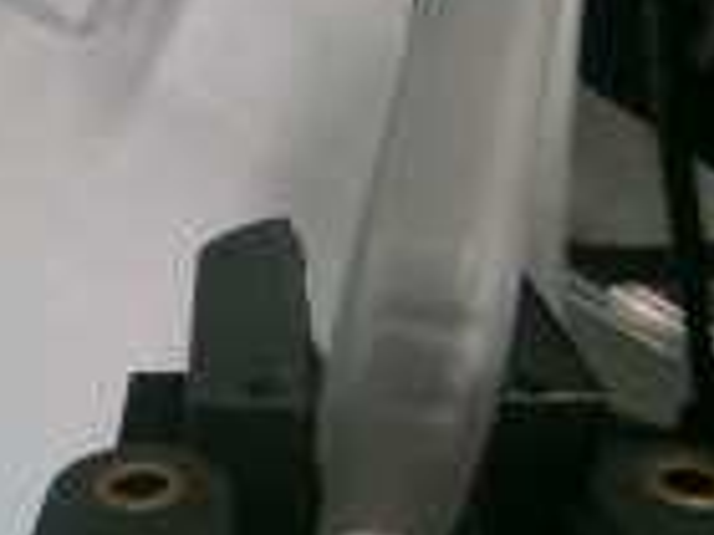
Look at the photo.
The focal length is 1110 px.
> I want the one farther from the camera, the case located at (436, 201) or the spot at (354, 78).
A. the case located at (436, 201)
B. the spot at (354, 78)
B
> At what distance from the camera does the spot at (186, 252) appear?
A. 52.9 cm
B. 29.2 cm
B
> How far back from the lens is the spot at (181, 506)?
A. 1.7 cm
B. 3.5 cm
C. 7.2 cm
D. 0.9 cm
C
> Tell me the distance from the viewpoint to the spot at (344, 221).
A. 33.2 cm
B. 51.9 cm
A
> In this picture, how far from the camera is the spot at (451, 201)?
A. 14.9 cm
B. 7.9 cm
B
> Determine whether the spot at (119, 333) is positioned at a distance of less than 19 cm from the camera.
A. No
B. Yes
A
